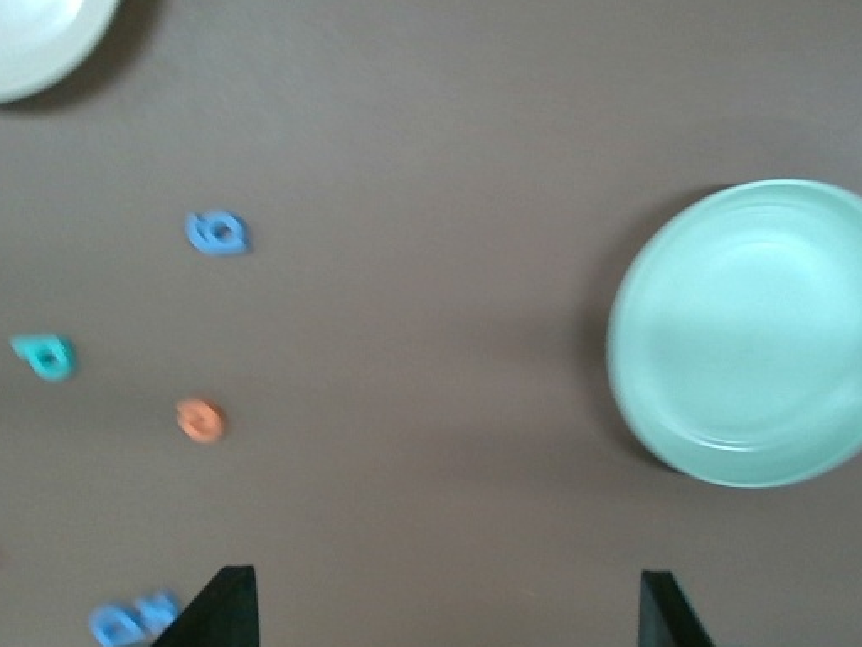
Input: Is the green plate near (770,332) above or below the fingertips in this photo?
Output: Above
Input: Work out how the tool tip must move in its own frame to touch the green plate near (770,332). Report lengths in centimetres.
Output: Right 19.1 cm / up 3.9 cm / forward 26.5 cm
